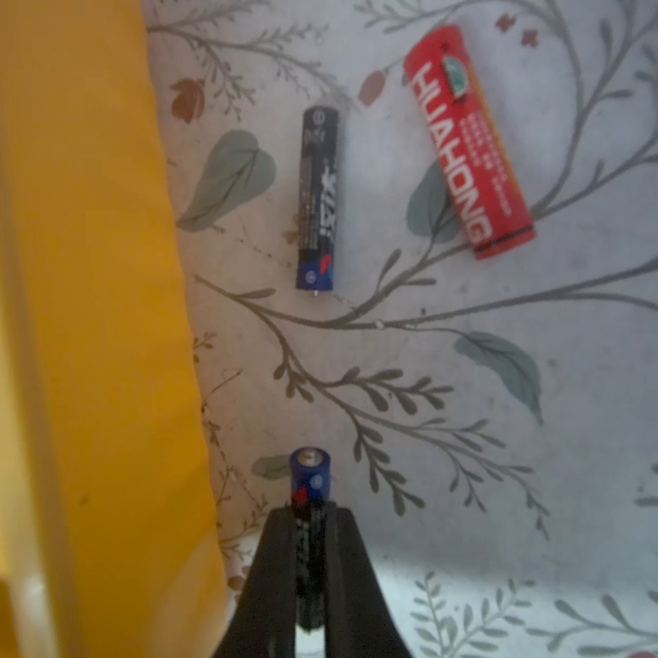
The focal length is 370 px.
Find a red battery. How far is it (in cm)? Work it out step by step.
Position in the image: (469, 145)
Opposite edges: (426, 36), (507, 249)
Span in pixels = sqrt((507 - 426)^2 + (249 - 36)^2) = 228 px
Real span: about 4.7 cm
Depth = focal length * real span / span in pixels = 370 * 4.7 / 228 = 7.6 cm
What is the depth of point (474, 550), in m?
0.099
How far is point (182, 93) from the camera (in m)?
0.107
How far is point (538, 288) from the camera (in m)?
0.091
